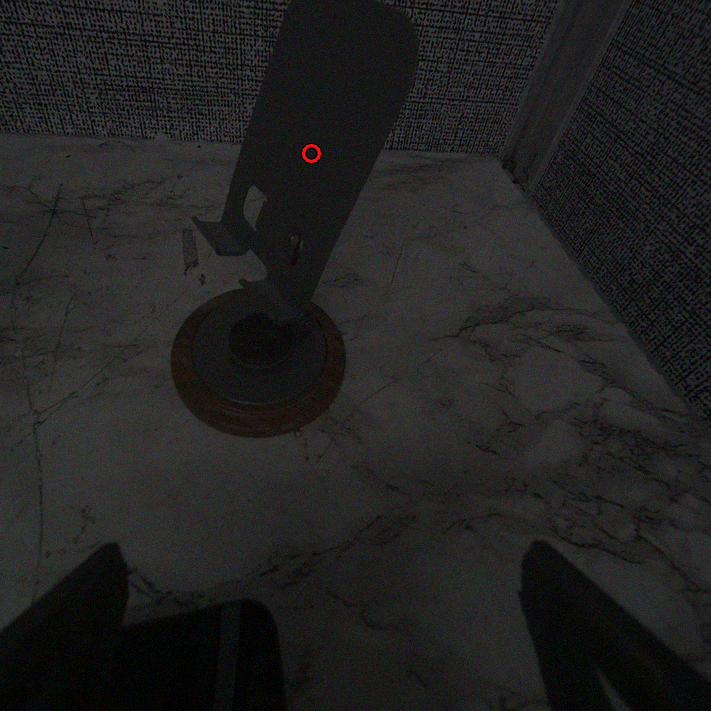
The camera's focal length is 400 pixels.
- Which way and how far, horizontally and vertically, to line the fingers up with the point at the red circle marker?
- left: 0.1 in, then up: 3.1 in
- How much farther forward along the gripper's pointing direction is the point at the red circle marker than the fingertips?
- 3.8 in
